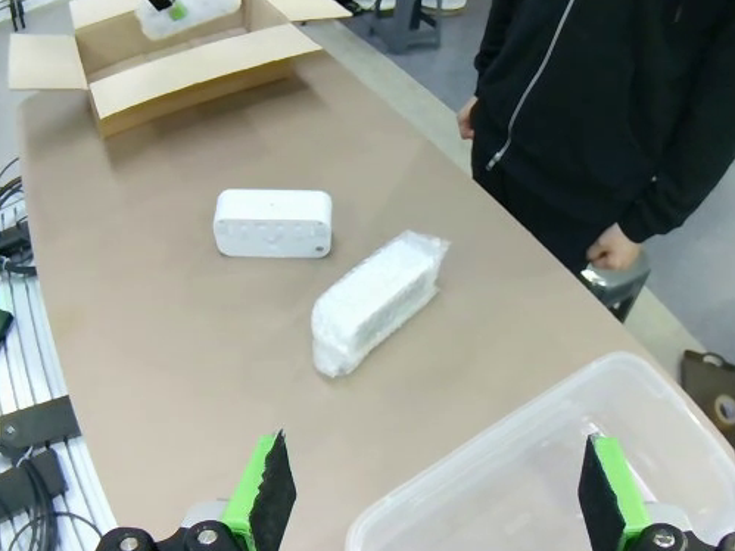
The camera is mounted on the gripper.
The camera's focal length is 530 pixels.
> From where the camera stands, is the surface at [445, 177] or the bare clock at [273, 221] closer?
The bare clock at [273, 221].
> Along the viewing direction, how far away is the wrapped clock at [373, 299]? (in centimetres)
51.5 centimetres.
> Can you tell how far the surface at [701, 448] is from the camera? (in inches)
16.2 inches.
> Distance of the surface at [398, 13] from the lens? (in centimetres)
262.7 centimetres.
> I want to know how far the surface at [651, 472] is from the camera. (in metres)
0.473 metres.
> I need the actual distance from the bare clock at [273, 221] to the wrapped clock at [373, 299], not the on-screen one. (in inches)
6.2 inches.
